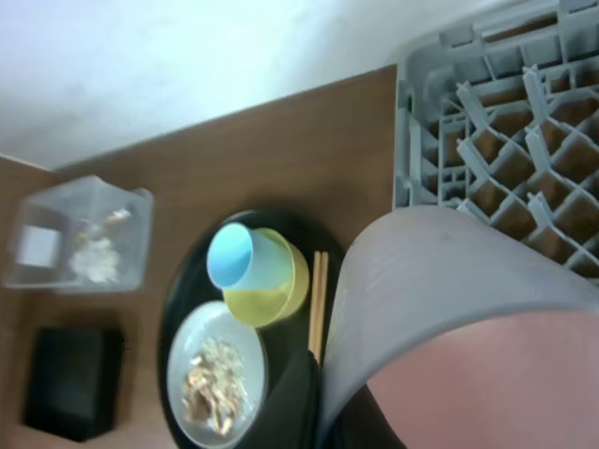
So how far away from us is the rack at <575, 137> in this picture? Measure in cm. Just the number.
35.6
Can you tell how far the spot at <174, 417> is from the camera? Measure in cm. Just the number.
57.8
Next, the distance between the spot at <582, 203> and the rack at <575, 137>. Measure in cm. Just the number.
6.3
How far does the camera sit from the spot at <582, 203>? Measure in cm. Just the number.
34.4
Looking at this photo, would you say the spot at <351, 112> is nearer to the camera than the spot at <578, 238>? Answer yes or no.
no
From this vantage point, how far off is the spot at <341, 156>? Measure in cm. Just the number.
54.2
